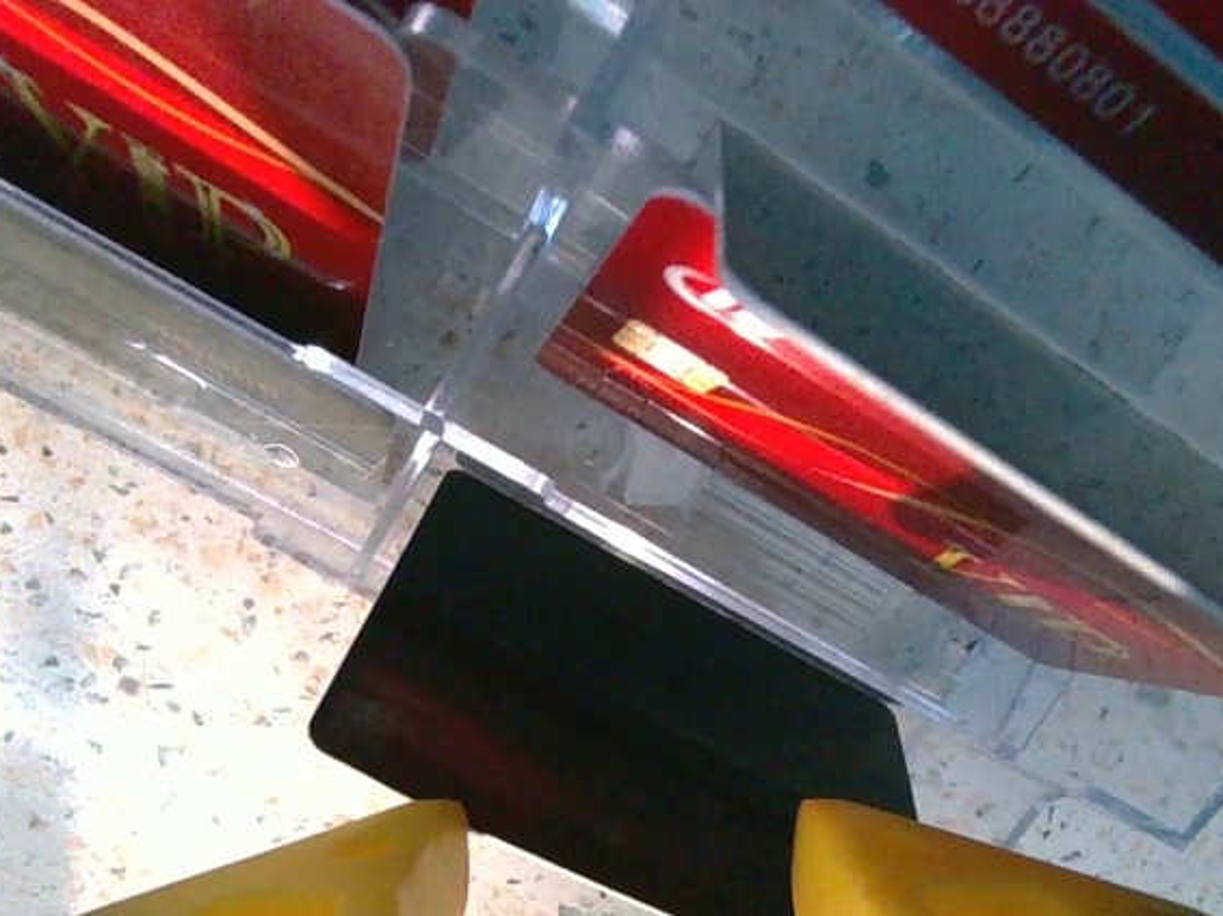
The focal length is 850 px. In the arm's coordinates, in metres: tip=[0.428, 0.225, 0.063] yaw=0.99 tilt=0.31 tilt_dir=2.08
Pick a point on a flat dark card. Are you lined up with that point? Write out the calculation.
Flat dark card: at (611, 737)
Spot straight below the gripper: (613, 799)
Offset right in the picture ≈ 0.002 m
Offset up in the picture ≈ 0.005 m
Picture right, in the arm's axes = (cos(yaw), sin(yaw)) = (cos(0.99), sin(0.99)) = (0.549, 0.836)
Picture up, in the arm's axes = (-sin(yaw), cos(yaw)) = (-0.836, 0.549)
Move = offset right * picture right + offset up * picture up = 0.002 * (0.549, 0.836) + 0.005 * (-0.836, 0.549) = (-0.003, 0.004) m
Target = tip + move = (0.428, 0.225) + (-0.003, 0.004) = (0.425, 0.229) m
Length of the move = sqrt((-0.003)^2 + 0.004^2) = 0.005 m
Lined up (within 0.02 m)? 0.005 < 0.02, so yes
